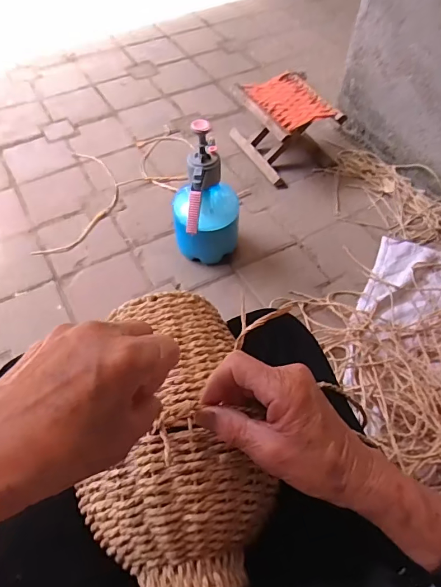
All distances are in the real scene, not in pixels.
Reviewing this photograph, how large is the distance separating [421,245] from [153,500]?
3.739 feet

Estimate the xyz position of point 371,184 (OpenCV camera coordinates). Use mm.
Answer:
(473, -342, 1355)

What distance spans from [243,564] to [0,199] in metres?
1.243

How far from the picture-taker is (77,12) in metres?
2.168

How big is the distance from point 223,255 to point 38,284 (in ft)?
1.533

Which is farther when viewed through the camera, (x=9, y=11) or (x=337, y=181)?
(x=9, y=11)

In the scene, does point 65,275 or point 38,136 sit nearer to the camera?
point 65,275

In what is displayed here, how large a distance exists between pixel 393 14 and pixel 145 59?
3.361 feet

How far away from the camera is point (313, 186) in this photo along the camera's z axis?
4.383 feet

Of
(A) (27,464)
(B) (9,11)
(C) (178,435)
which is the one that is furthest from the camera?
(B) (9,11)

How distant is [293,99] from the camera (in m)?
1.292

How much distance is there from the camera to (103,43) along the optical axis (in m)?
1.877

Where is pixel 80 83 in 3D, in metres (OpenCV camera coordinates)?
(-0.527, -0.793, 1.630)

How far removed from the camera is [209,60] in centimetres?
175.8

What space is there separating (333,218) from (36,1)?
210.2 cm

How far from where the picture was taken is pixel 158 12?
208.2 cm

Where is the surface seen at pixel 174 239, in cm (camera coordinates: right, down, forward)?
(-12.4, -14.5, 116.3)

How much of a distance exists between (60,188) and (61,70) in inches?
26.89

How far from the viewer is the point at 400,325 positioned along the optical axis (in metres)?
1.066

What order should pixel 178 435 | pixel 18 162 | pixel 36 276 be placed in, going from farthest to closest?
pixel 18 162
pixel 36 276
pixel 178 435

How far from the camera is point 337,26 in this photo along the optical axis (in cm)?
213.0

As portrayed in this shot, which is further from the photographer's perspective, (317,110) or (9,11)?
(9,11)

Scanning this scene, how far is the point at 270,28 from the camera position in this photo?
1.940 metres
